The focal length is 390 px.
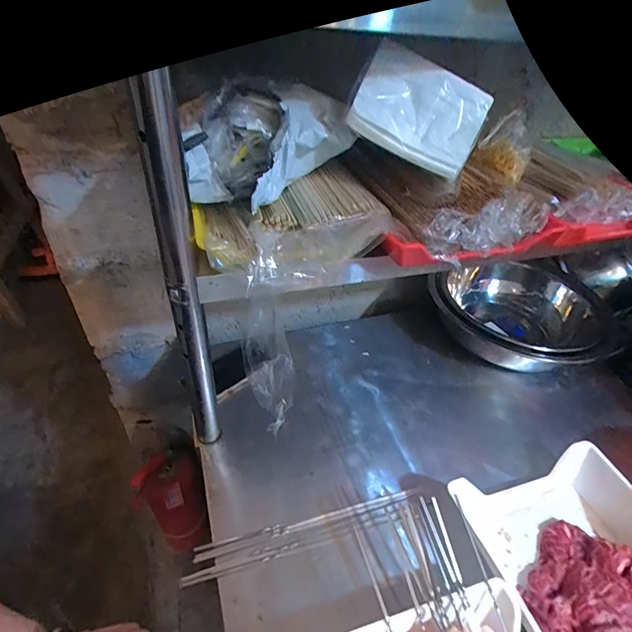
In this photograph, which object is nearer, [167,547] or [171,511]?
[171,511]

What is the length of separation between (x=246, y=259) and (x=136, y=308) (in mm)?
394

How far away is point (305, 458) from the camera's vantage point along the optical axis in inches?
23.04

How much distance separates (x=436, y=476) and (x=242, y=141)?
0.53 meters

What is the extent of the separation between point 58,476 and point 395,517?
3.925 feet

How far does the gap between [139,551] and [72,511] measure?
9.89 inches

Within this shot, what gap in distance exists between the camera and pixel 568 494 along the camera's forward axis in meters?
0.56

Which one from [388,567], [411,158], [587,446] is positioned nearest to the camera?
[411,158]

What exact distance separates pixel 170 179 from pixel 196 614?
1260 millimetres

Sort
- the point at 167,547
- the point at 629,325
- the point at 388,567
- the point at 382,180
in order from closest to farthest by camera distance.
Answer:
the point at 382,180
the point at 388,567
the point at 629,325
the point at 167,547

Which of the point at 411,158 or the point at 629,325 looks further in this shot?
the point at 629,325

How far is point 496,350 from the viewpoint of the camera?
0.75 meters

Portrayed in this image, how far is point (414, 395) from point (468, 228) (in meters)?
0.36

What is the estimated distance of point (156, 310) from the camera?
0.70m

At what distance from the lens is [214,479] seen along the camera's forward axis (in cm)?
55.1

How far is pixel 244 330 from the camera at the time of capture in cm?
83.5

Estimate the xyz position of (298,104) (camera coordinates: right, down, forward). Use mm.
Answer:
(-18, -221, 403)

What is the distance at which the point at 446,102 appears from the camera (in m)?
0.38

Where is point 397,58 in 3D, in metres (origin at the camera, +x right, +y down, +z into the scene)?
(0.079, -0.250, 0.374)

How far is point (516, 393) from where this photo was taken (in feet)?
2.38

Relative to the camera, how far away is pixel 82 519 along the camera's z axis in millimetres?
1189

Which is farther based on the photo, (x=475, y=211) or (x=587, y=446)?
(x=587, y=446)

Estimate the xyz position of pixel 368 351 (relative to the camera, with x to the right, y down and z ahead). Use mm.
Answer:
(104, 70, 768)
